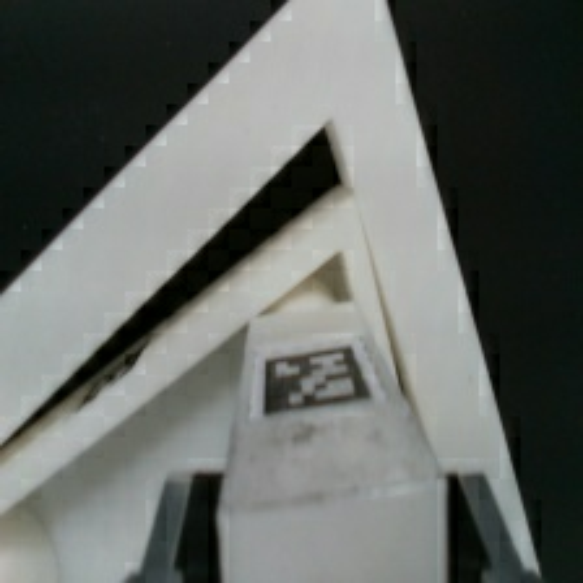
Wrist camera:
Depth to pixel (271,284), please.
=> 4.5 in
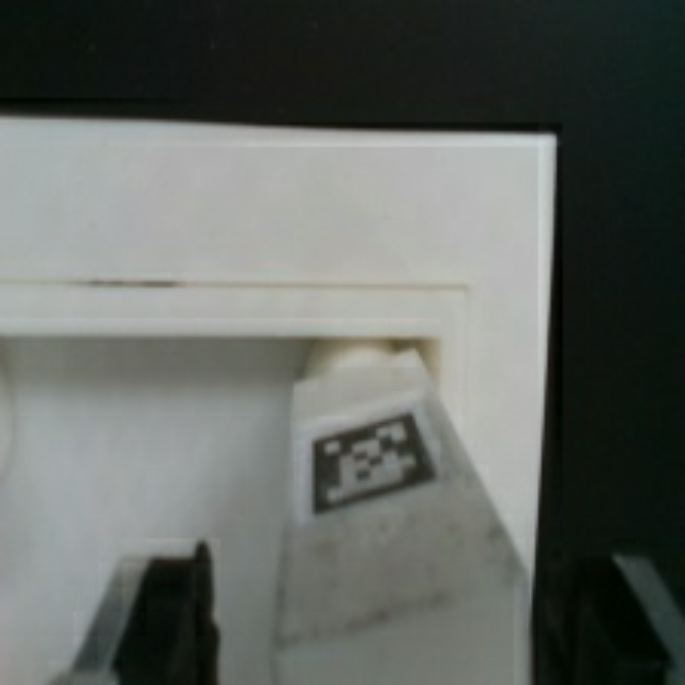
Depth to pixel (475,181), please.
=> 4.5 in
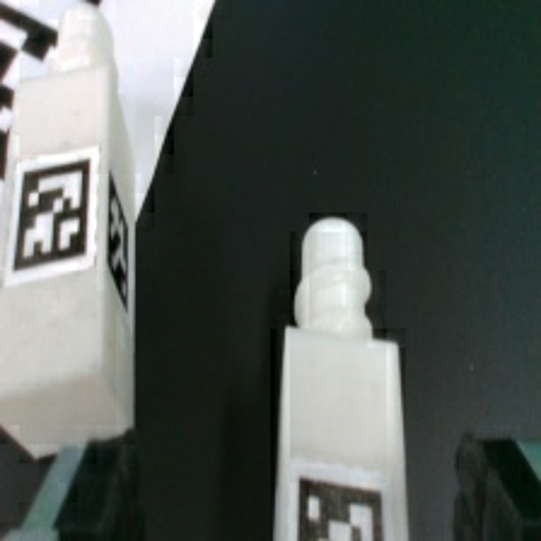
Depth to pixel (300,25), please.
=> 7.0 in
